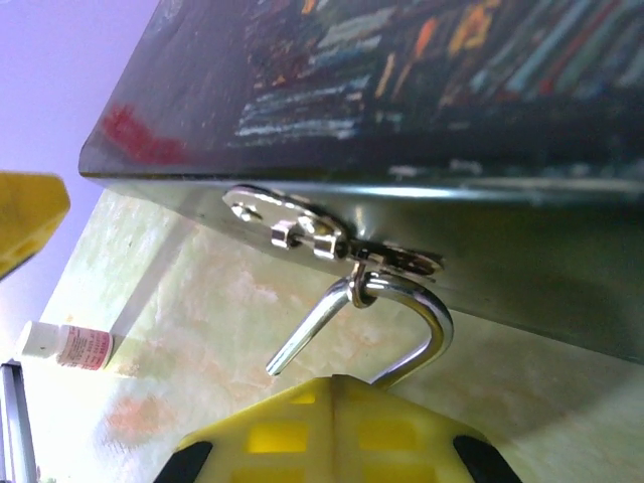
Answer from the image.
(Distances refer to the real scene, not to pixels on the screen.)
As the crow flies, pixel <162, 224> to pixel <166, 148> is 221 mm.
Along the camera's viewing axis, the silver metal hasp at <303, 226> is 66 mm out.
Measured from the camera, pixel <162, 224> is 296 mm away.
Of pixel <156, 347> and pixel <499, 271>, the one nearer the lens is pixel <499, 271>.
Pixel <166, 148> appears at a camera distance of 92 mm.
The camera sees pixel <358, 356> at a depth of 131 mm.
